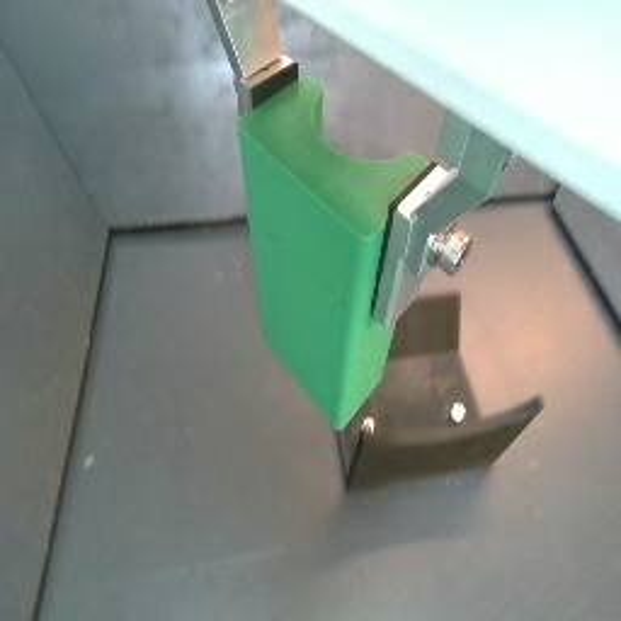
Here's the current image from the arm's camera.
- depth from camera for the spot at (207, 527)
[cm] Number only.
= 27.1
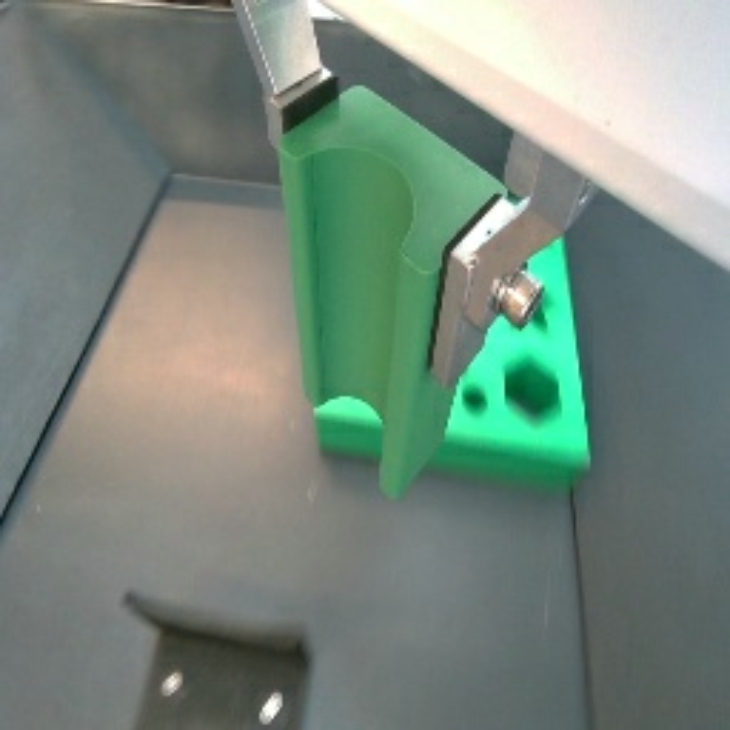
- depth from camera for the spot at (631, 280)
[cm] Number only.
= 42.9
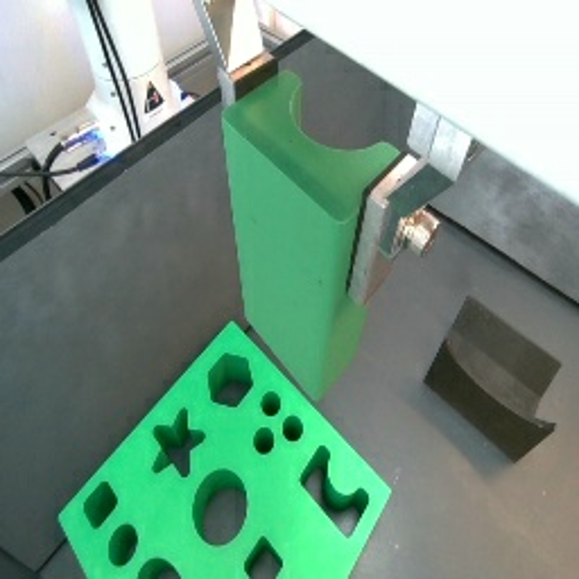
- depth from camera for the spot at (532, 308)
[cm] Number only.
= 50.7
